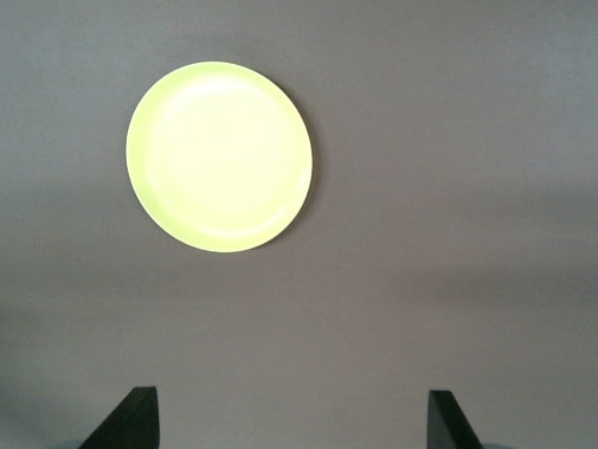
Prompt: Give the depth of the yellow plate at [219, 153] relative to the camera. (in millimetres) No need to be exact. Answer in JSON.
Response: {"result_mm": 458}

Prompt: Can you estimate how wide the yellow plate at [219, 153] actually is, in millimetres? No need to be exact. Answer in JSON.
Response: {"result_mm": 185}

